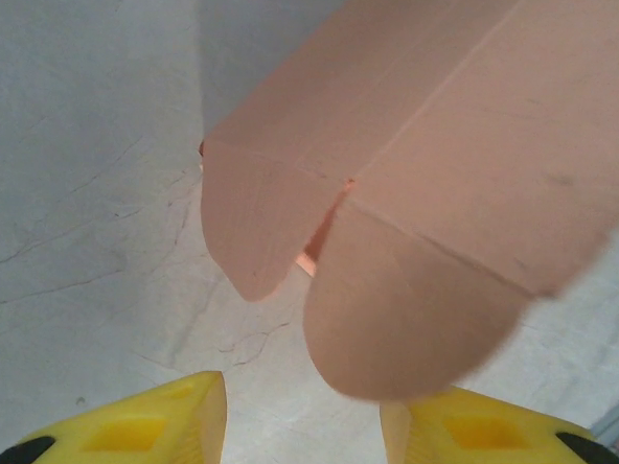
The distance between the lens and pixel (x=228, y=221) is 0.128 m.
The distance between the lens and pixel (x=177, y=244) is 0.196 m.
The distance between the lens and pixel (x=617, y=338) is 0.249 m.
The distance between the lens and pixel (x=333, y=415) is 0.210 m.
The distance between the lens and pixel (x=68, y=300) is 0.184 m.
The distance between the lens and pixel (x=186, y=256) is 0.197 m.
